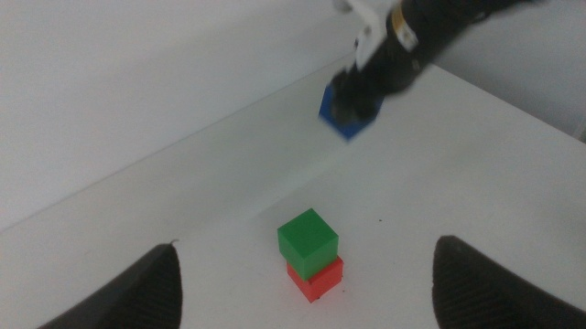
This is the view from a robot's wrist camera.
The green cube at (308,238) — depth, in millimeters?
452 mm
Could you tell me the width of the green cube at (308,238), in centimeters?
6.4 cm
